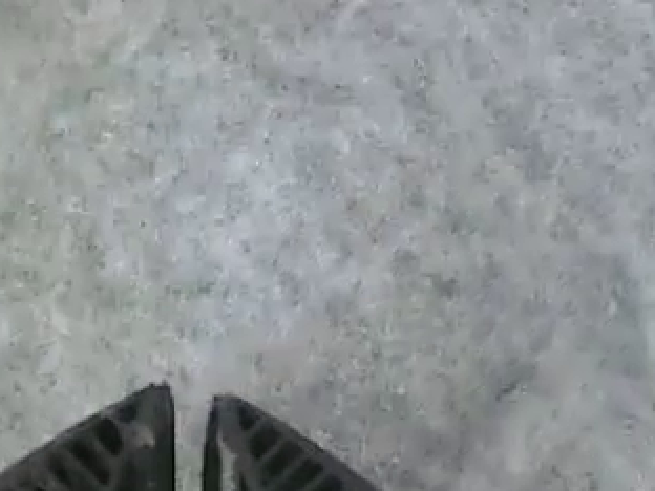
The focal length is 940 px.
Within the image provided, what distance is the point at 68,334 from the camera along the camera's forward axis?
6.23 inches

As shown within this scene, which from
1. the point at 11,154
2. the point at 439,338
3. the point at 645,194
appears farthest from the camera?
the point at 645,194

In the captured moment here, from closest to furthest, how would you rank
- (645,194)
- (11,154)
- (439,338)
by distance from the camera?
(11,154)
(439,338)
(645,194)

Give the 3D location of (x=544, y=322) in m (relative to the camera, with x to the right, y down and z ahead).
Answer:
(0.043, 0.015, 0.195)

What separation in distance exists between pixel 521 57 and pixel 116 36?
3.58 inches

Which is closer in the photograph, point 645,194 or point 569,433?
point 569,433

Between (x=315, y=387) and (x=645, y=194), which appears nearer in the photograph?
(x=315, y=387)

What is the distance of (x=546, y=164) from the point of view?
0.21m

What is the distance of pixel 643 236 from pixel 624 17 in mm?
56

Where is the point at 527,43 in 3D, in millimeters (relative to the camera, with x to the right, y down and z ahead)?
(45, -45, 218)

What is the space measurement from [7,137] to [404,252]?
0.258ft

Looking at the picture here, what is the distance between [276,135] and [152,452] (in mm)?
87

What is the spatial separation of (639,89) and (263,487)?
155 mm

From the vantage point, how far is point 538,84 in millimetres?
215

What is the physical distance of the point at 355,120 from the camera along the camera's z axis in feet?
0.64

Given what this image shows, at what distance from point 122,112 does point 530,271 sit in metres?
0.09

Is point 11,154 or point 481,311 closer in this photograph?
point 11,154

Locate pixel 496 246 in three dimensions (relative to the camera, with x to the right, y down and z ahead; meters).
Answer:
(0.034, 0.000, 0.197)

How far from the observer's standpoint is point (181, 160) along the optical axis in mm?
177

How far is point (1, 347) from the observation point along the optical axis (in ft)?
0.50

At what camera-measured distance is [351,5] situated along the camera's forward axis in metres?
0.20

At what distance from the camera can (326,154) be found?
0.19 metres

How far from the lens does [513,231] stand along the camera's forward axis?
0.655 feet
